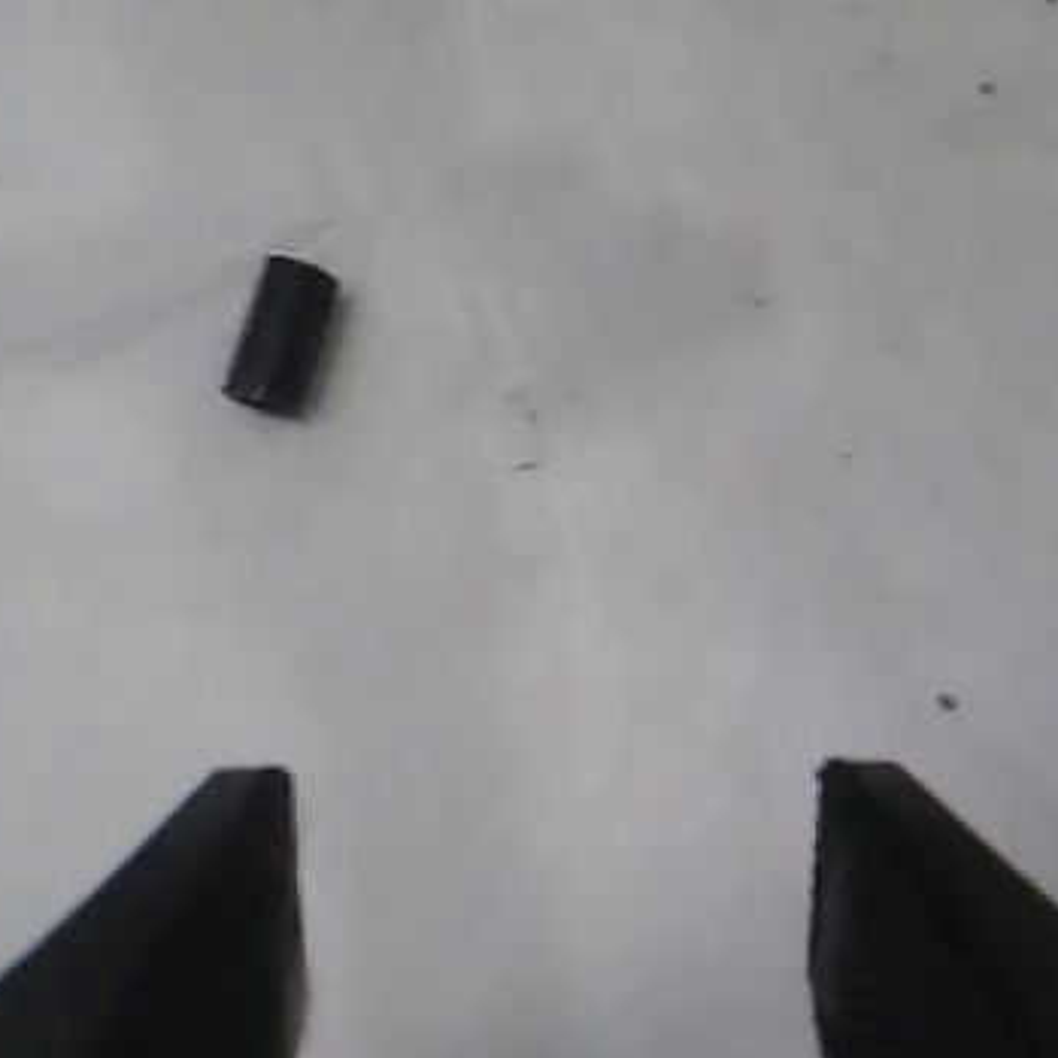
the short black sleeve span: 3.5cm
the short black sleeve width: 2.0cm
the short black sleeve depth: 33.8cm
